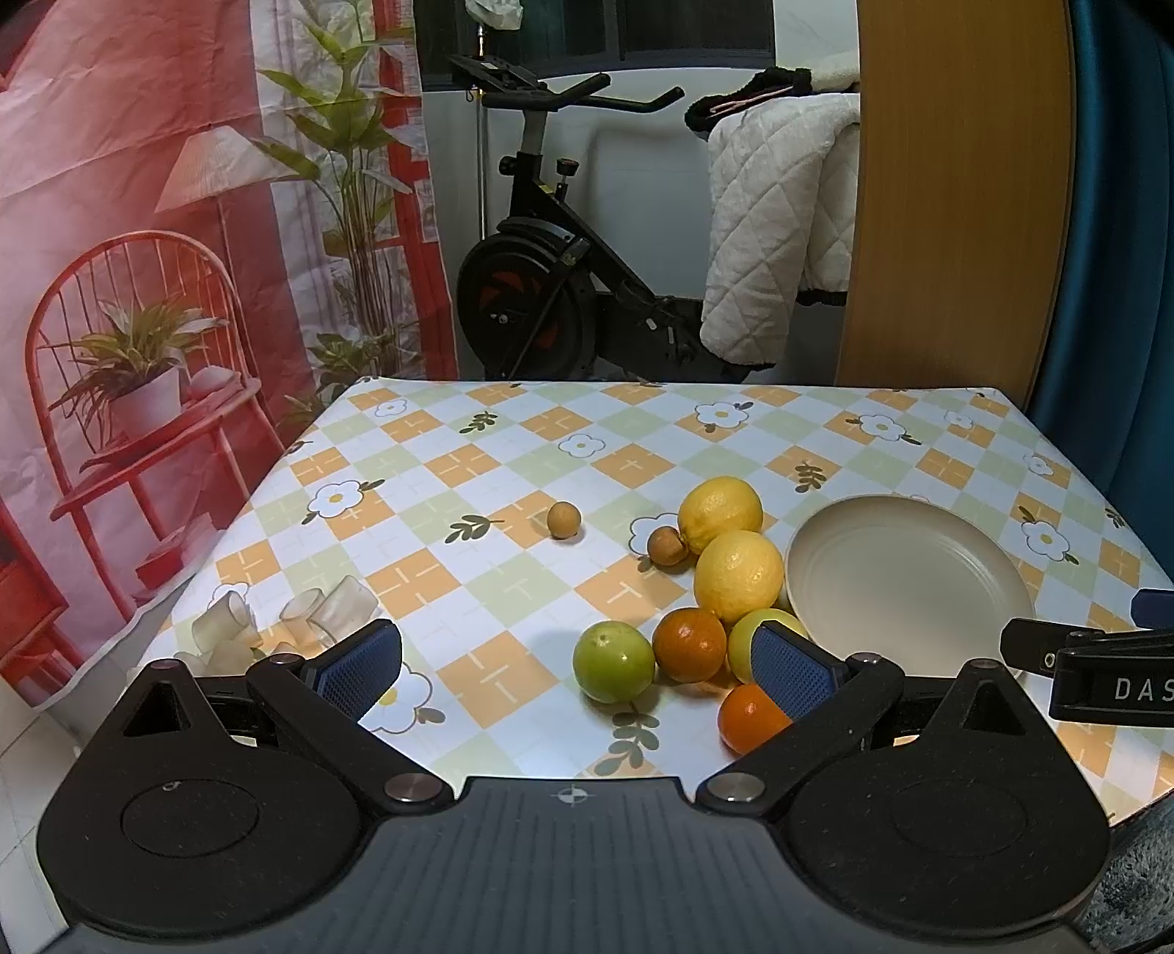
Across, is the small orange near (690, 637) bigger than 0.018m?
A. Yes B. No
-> A
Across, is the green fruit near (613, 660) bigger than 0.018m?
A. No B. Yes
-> B
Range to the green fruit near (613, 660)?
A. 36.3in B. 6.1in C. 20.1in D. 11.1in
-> D
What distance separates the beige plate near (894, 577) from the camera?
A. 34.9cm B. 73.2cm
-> A
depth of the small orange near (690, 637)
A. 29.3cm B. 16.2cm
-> A
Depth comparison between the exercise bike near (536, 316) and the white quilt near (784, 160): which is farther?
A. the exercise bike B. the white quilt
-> A
